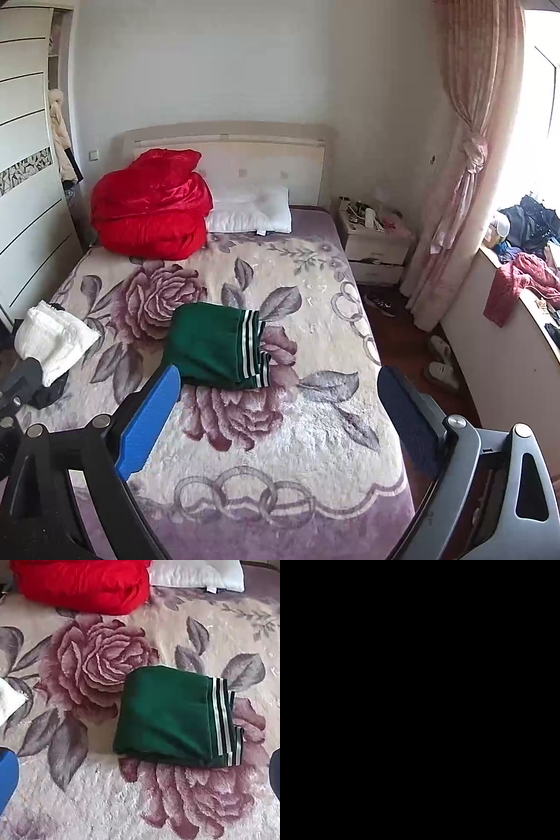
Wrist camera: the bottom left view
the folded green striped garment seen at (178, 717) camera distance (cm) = 78.8
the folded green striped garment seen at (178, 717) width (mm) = 335
